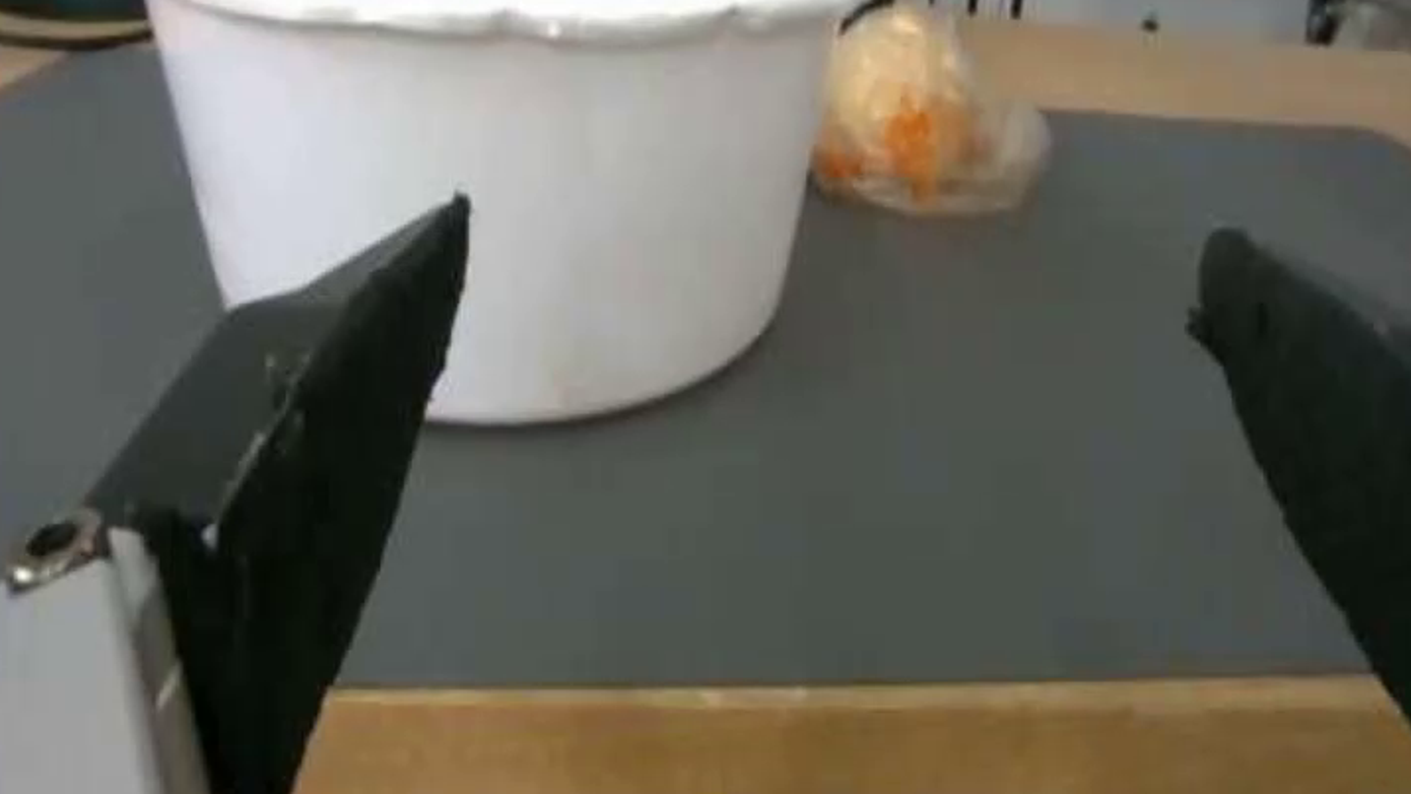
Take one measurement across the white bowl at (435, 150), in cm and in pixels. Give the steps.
Actual size ≈ 17.8 cm
Edges: (185, 139), (805, 167)
Apparent size = sqrt((805 - 185)^2 + (167 - 139)^2) = 621 px
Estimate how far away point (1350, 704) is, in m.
0.23
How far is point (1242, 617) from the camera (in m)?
0.24
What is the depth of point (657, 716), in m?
0.21
